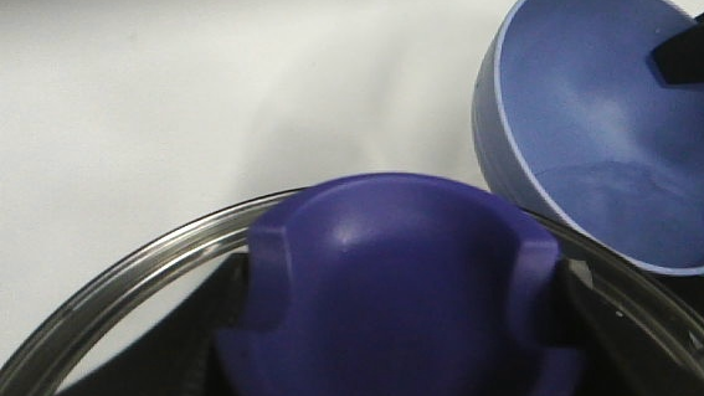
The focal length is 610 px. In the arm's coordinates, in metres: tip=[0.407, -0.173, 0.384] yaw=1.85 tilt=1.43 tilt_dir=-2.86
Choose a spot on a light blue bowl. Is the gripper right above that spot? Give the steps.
Light blue bowl: at (652, 166)
Where the gripper would land: (396, 300)
Gap right in the image ≈ 0.132 m
Gap up in the image ≈ 0.182 m
Image right, in the arm's axes = (cos(yaw), sin(yaw)) = (cos(1.85), sin(1.85)) = (-0.276, 0.961)
Image up, in the arm's axes = (-sin(yaw), cos(yaw)) = (-0.961, -0.276)
Move = gap right · image right + gap up · image up = 0.132 · (-0.276, 0.961) + 0.182 · (-0.961, -0.276) = (-0.211, 0.077) m
Goal = tip + move = (0.407, -0.173) + (-0.211, 0.077) = (0.196, -0.096) m
Length of the move = √((-0.211)² + 0.077²) = 0.225 m
Lined up (within 0.02 m)? 0.225 ≥ 0.02, so no
